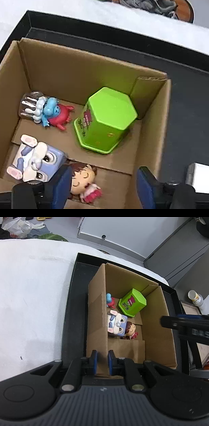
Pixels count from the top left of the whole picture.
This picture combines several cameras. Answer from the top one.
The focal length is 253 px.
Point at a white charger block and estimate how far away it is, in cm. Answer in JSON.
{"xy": [208, 178], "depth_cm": 27.5}
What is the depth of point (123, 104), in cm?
25.9
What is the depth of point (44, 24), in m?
0.36
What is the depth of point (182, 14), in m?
1.08
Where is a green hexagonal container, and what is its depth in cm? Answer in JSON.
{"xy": [104, 119], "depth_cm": 24.1}
